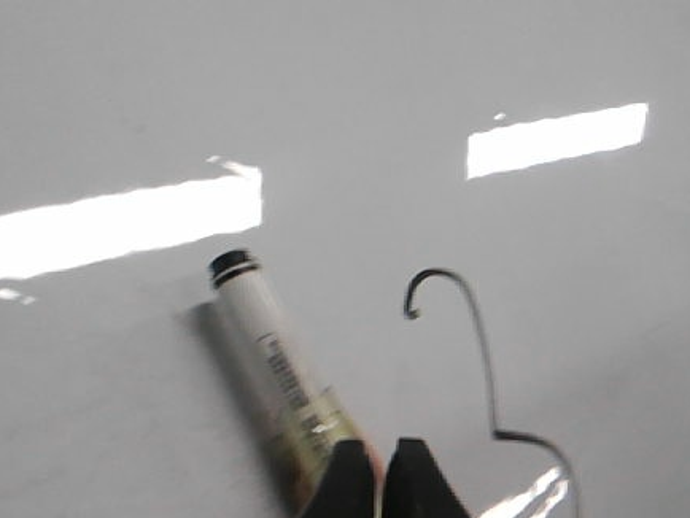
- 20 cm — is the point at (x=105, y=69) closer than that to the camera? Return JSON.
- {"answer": false}
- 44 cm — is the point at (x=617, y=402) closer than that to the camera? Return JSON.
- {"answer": true}
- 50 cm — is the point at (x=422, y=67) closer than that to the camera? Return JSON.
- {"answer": true}
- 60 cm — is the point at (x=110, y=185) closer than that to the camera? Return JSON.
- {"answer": true}
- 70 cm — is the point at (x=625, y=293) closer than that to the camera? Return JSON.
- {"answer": true}
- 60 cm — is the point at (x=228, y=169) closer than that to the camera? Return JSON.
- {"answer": true}
